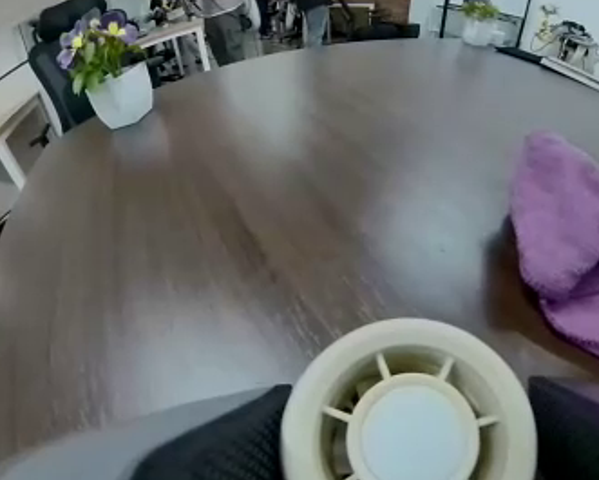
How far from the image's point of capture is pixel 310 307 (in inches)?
5.32

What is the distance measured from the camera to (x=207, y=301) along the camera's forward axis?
5.95 inches

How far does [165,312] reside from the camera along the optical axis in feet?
0.502

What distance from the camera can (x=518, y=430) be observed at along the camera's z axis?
52 millimetres

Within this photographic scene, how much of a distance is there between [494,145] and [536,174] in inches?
5.16

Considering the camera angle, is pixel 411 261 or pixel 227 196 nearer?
pixel 411 261

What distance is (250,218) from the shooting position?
18.9 cm

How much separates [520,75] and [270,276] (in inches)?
23.66

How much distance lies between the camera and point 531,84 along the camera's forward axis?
0.337m

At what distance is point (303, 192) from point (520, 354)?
0.548ft

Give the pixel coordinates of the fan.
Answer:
[404, 439]

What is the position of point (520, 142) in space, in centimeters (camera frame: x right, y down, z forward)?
(21.2, -10.6, 20.6)

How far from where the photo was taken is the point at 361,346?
3.27 inches

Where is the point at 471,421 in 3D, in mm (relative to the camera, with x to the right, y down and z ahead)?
(45, 54, 59)

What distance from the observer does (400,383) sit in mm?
71

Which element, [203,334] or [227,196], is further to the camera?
[227,196]

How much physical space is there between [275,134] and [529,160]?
0.220 metres

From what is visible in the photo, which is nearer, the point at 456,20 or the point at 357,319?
the point at 357,319
